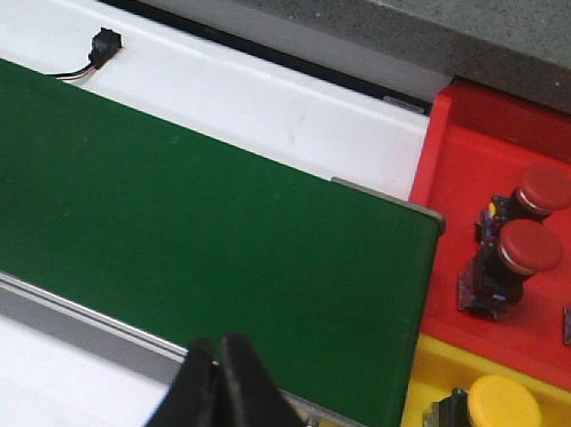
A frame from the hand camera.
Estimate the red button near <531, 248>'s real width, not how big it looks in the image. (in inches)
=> 1.5 inches
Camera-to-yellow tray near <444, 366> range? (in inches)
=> 14.4 inches
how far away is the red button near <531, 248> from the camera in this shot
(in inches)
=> 13.9 inches
